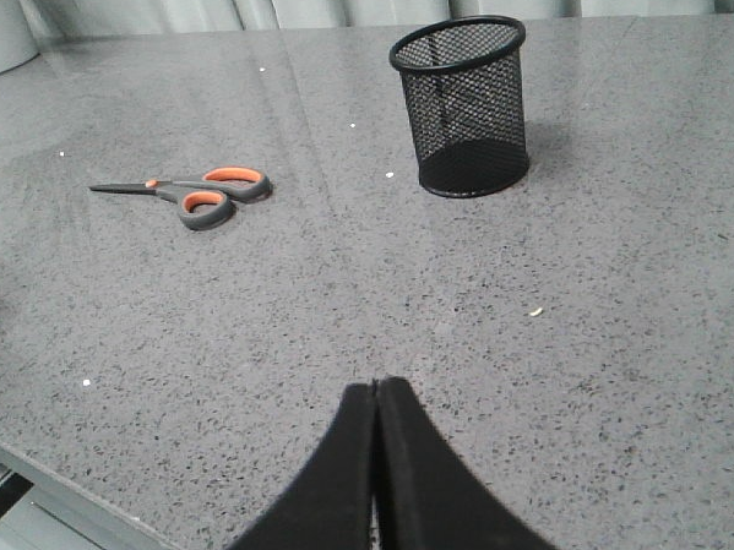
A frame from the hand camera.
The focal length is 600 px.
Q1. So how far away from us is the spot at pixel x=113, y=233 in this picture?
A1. It's 49.6 centimeters away.

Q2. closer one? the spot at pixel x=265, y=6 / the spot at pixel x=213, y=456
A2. The closer one is the spot at pixel x=213, y=456.

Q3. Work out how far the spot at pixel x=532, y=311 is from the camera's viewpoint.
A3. It's 32.1 centimeters away.

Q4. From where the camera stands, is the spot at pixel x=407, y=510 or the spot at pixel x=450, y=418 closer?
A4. Pretty sure it's the spot at pixel x=407, y=510.

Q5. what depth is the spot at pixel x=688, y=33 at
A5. 54.9 centimeters.

